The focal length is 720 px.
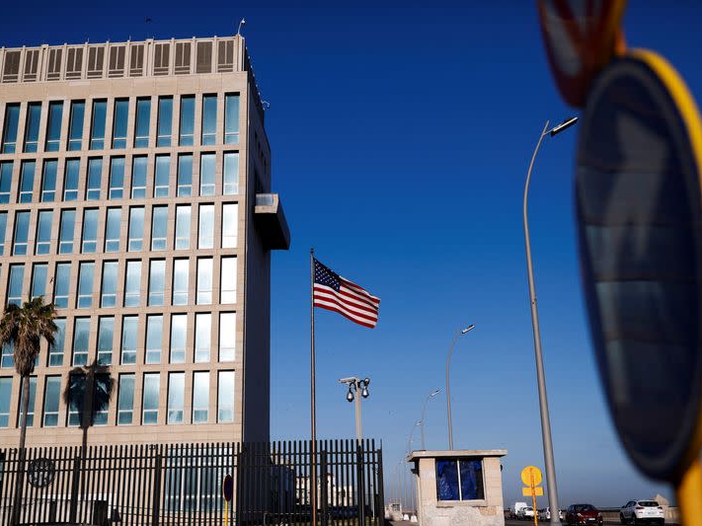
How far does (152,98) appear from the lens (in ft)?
161

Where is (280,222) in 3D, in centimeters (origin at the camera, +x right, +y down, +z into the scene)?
(-524, -302, 5329)

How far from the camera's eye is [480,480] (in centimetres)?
2560

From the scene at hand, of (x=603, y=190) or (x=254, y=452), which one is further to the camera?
(x=254, y=452)

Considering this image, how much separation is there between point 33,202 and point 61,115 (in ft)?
21.7

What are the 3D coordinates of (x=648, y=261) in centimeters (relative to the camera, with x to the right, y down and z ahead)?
(68, 0, 166)

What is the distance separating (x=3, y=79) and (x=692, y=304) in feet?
186

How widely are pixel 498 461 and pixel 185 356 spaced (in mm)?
23841

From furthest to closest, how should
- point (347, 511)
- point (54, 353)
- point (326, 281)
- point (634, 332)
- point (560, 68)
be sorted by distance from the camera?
1. point (54, 353)
2. point (326, 281)
3. point (347, 511)
4. point (560, 68)
5. point (634, 332)

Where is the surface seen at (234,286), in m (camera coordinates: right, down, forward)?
(-7.43, 1.51, 45.39)

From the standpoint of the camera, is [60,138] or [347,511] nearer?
[347,511]

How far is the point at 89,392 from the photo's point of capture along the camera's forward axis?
43249 mm

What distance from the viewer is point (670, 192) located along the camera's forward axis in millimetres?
1586

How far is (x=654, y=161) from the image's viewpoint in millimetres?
1643

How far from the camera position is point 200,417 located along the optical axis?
42699mm

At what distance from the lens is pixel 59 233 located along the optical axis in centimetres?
4664

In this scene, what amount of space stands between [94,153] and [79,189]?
272cm

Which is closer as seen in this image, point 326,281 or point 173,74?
point 326,281

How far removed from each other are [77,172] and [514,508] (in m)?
57.4

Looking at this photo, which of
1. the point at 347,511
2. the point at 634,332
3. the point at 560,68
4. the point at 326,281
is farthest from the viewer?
the point at 326,281

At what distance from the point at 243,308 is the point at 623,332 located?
143ft

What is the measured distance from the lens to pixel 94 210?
154 feet

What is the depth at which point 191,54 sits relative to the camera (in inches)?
2000
